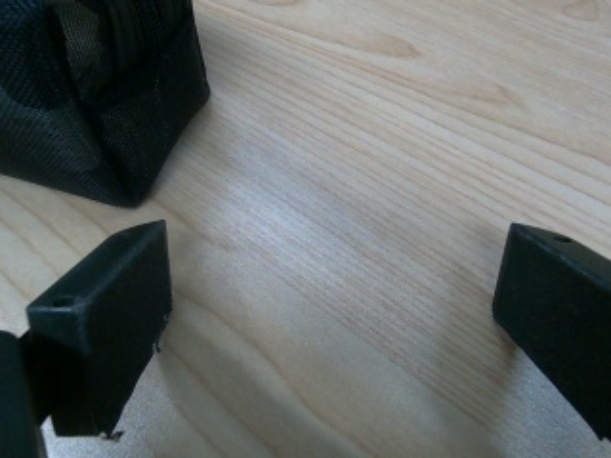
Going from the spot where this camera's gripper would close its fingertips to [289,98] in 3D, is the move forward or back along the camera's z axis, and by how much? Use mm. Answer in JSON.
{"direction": "forward", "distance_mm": 20}

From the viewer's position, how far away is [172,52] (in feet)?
0.340

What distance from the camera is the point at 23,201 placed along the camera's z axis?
0.113 metres

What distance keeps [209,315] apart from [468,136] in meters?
0.092

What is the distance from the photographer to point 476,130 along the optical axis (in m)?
0.128

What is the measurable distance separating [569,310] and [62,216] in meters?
0.119

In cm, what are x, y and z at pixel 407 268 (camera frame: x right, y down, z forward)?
(2.6, 1.0, 10.7)

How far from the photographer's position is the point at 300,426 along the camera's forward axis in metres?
0.090

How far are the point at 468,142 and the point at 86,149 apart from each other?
104mm

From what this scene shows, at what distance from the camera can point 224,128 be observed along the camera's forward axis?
126 mm

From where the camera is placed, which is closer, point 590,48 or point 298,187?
point 298,187

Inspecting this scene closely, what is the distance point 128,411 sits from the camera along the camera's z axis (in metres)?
0.090

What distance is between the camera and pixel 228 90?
0.134 m

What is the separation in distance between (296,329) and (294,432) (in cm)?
2.2

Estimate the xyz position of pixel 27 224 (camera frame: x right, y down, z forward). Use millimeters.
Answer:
(-76, -1, 110)

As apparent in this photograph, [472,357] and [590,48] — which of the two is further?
[590,48]

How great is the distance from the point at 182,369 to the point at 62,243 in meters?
0.048

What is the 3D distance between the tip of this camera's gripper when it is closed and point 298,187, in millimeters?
20

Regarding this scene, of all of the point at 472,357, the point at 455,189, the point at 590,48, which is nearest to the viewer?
the point at 472,357

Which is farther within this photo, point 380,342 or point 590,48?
point 590,48

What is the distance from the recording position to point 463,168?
12.1cm

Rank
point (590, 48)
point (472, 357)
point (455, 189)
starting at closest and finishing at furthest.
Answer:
1. point (472, 357)
2. point (455, 189)
3. point (590, 48)

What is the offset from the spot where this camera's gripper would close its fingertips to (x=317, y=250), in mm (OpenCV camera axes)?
(-2, -1, -4)

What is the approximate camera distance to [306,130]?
0.127 m

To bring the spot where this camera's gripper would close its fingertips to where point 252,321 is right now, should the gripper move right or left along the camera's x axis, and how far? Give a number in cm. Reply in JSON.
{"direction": "left", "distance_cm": 1.8}

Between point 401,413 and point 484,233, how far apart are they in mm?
51

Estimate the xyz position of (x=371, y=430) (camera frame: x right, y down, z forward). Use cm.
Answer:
(1.4, 4.3, 9.0)
